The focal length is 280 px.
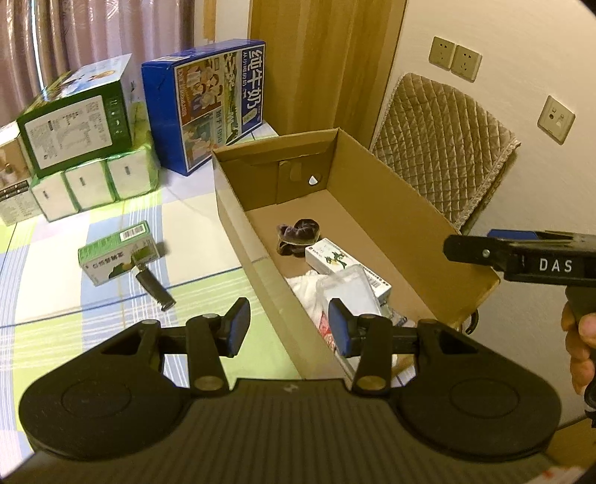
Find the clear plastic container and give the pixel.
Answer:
(352, 289)

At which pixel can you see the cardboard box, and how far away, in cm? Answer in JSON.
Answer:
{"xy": [391, 220], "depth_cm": 39.4}

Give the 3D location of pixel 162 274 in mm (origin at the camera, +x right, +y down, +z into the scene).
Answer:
(-183, 55, 369)

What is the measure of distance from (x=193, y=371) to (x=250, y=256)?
0.249 m

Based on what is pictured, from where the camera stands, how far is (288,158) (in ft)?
1.383

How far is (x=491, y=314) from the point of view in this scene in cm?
70.9

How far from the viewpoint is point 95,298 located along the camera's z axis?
0.325 metres

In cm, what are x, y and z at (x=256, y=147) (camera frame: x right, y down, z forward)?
(-4.8, -12.7, 38.1)

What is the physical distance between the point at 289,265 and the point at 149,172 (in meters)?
0.304

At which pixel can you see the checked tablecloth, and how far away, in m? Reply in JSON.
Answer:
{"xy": [56, 298], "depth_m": 0.308}

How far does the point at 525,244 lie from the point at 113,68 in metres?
0.611

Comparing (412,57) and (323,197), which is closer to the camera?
(323,197)

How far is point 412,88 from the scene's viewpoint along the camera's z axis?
0.694 m

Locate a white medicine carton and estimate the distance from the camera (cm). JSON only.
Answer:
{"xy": [346, 263], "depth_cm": 36.4}

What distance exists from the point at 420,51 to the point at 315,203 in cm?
65.6

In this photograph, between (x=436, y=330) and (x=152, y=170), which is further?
(x=152, y=170)

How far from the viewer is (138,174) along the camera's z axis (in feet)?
1.445

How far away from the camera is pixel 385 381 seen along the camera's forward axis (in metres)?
0.060

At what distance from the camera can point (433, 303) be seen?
1.171ft

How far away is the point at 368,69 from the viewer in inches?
30.08

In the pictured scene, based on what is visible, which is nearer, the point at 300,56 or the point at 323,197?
the point at 323,197
